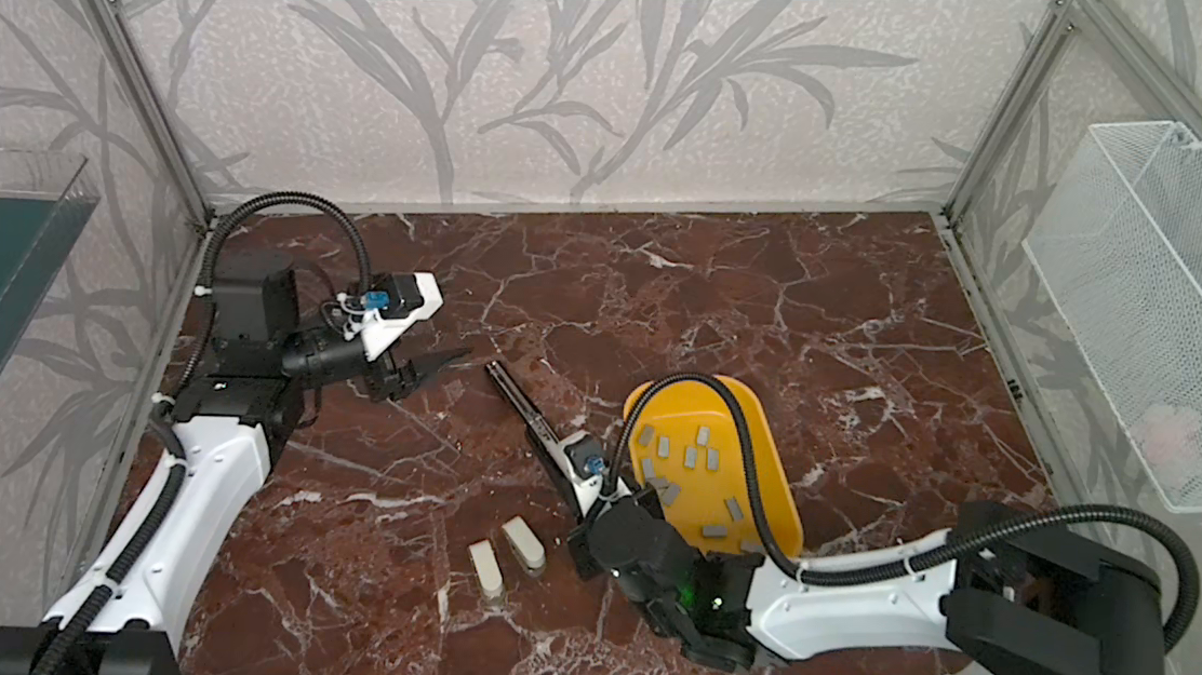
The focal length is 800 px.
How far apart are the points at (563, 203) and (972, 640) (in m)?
0.907
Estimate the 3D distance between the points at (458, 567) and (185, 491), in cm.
43.4
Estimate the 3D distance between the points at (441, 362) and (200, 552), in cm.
27.2
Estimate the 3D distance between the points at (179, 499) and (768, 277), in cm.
87.3
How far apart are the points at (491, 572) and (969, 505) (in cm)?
50.3
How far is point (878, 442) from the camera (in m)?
0.990
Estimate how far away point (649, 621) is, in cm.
67.7
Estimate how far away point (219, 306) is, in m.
0.622
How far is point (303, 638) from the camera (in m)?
0.841
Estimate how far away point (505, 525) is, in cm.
89.6
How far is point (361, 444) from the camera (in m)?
0.985
